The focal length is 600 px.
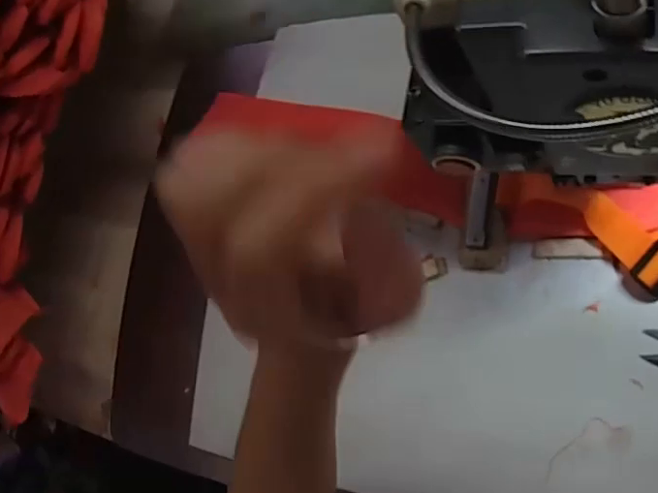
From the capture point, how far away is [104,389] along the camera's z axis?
569mm

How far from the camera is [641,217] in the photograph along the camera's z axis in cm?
35.4

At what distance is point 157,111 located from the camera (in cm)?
63.1

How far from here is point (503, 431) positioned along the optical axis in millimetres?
376

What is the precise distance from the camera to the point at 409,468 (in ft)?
1.313

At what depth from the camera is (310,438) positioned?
0.290 m

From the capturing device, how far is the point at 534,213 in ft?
1.292
